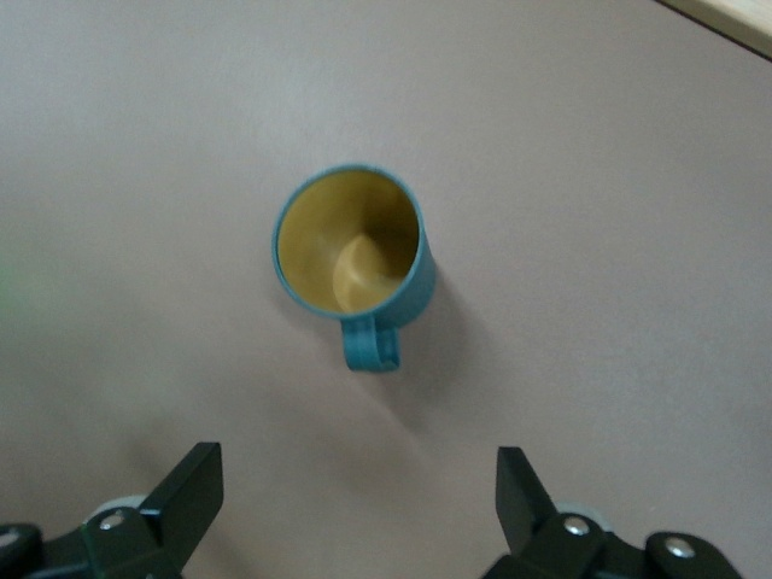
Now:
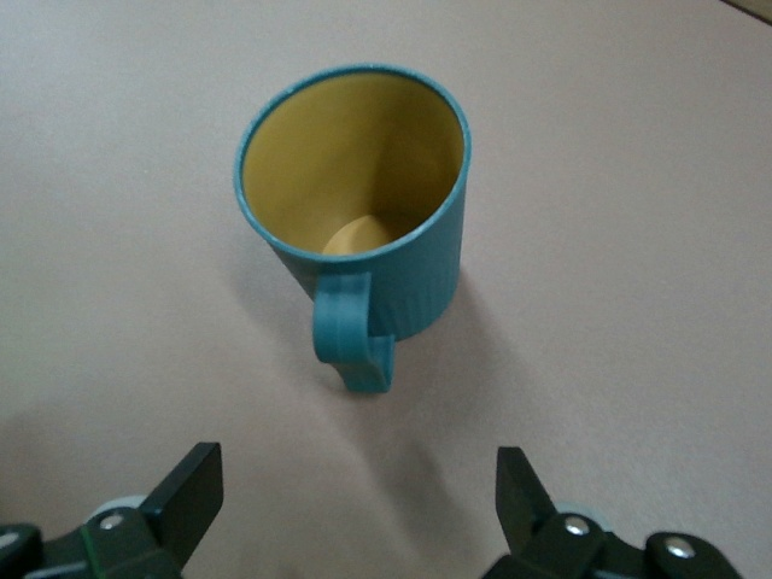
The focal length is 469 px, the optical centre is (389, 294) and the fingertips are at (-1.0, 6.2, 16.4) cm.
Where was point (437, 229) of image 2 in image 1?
[414, 280]
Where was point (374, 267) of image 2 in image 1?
[375, 314]
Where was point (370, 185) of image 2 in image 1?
[361, 219]
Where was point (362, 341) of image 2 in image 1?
[376, 359]
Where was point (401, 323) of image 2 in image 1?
[399, 322]
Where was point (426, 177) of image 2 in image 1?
[399, 212]
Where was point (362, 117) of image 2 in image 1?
[347, 191]
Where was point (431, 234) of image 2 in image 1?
[410, 285]
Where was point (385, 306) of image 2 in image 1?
[387, 320]
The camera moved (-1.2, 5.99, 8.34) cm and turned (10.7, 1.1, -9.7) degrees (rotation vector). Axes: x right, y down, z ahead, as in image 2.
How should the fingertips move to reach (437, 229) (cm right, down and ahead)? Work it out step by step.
Same point in image 1: (414, 280)
Lens distortion: small
Without the rotation = (414, 280) rotated by (-10.7, -1.1, 9.7) degrees = (400, 371)
Disparity in y = 371 - 229 = 142 px
Pixels from centre = 371 - 294 = 77 px
Depth = (focal length * move down - pixels from centre * move ahead) / disparity = (469 * 5.99 - 77 * 8.34) / 142 = (2809.31 - 642.18) / 142 = 2167.13 / 142 = 15.3 cm
Right of the camera = (x - centre x) * depth / focal length = (437 - 389) * 15.3 / 469 = 1.6 cm
Down from the camera = (y - centre y) * depth / focal length = (229 - 294) * 15.3 / 469 = -2.1 cm
Offset = (right, down, depth) - fingertips = (1.6, -2.1, 15.3) - (-1.0, 6.2, 16.4) = (2.6, -8.3, -1.1) cm
Between the fingers? no
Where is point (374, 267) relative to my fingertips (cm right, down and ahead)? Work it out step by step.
Same point in image 1: (375, 314)
Lens distortion: small
Without the rotation = (375, 314) rotated by (-10.7, -1.1, 9.7) degrees = (355, 400)
Disparity in y = 400 - 267 = 133 px
Pixels from centre = 400 - 294 = 106 px
Depth = (focal length * move down - pixels from centre * move ahead) / disparity = (469 * 5.99 - 106 * 8.34) / 133 = (2809.31 - 884.04) / 133 = 1925.27 / 133 = 14.5 cm
Right of the camera = (x - centre x) * depth / focal length = (374 - 389) * 14.5 / 469 = -0.5 cm
Down from the camera = (y - centre y) * depth / focal length = (267 - 294) * 14.5 / 469 = -0.8 cm
Offset = (right, down, depth) - fingertips = (-0.5, -0.8, 14.5) - (-1.0, 6.2, 16.4) = (0.5, -7.0, -1.9) cm
Between the fingers? no
